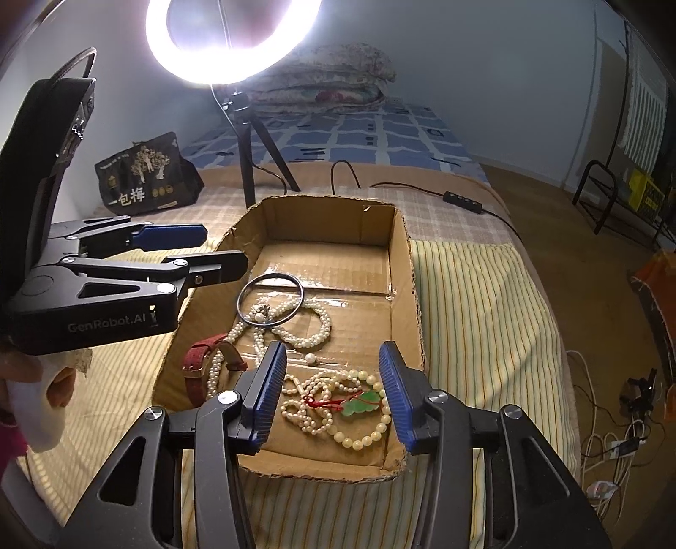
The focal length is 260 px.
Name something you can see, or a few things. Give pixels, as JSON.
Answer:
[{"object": "bead string", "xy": [364, 439]}, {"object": "ring light", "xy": [236, 43]}]

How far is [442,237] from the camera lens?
0.332 meters

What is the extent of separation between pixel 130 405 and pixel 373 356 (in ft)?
0.830

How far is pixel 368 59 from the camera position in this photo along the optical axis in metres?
0.706

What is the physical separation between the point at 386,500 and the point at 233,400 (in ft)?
0.513

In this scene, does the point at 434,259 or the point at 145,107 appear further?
the point at 145,107

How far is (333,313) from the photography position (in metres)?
0.251

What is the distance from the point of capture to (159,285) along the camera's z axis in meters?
0.084

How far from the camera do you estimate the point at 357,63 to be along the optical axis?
28.39 inches

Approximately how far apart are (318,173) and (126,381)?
0.458 metres

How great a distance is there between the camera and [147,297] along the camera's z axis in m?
0.077

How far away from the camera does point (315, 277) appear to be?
0.914ft

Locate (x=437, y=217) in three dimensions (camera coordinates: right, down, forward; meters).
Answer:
(0.160, -0.096, 0.365)

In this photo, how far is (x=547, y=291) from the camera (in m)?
0.682

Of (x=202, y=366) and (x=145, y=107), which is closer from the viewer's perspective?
(x=202, y=366)

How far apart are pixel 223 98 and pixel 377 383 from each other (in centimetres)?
40.9

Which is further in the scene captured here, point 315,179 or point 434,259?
point 315,179

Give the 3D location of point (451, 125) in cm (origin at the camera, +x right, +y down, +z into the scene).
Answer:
(72.4, -94.2, 125.4)
